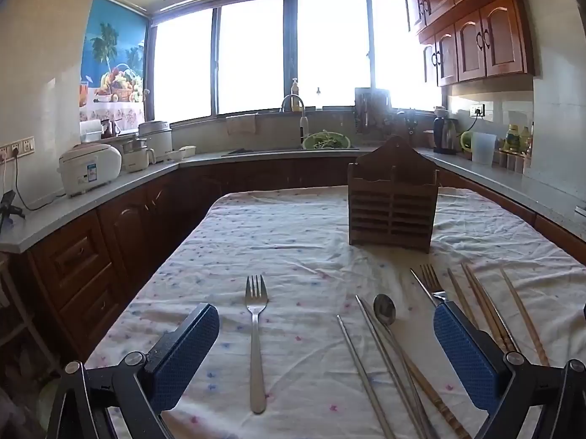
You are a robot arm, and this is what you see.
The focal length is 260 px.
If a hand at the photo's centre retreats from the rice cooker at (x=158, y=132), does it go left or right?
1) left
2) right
2
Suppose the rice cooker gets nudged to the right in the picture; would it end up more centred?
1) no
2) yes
2
